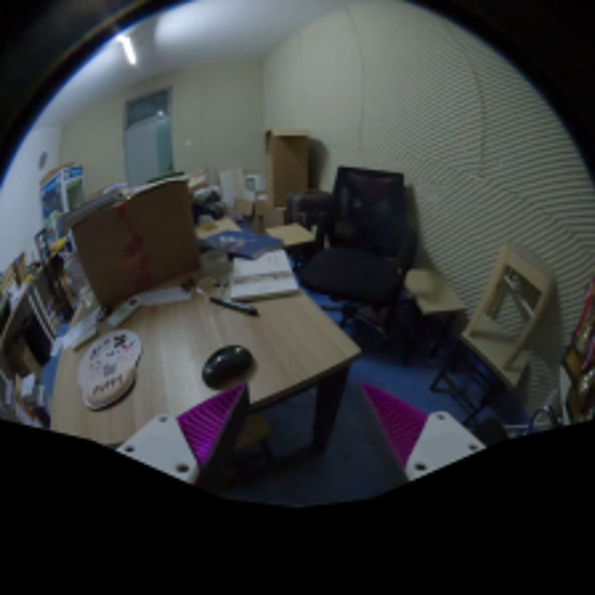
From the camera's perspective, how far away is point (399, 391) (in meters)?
1.082

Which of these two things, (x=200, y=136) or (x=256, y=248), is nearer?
(x=256, y=248)

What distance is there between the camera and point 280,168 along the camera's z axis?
2.046 metres

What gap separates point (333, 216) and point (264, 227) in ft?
4.633

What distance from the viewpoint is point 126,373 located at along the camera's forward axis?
36.6 centimetres

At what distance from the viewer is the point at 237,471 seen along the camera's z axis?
0.769 metres

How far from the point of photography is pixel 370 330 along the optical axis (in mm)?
1476

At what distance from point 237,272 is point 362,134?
1626 mm

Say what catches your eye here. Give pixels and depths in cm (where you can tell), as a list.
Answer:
- black office chair (365, 235): 143.8 cm
- black mouse (229, 365): 39.2 cm
- light wooden desk (280, 343): 46.6 cm
- wooden chair (511, 309)
- cardboard box (134, 240): 56.2 cm

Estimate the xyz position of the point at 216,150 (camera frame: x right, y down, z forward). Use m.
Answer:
(-1.354, -2.446, 3.126)

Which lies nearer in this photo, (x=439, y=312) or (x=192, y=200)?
(x=439, y=312)

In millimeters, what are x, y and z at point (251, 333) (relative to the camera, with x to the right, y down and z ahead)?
(-101, 79, 494)

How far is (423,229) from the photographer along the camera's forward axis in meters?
1.302

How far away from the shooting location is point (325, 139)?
191.9cm

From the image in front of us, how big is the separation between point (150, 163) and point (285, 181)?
2.590m

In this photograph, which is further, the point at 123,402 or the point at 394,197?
the point at 394,197

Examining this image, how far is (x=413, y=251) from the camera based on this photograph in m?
0.993

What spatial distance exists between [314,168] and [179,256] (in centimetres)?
208.3
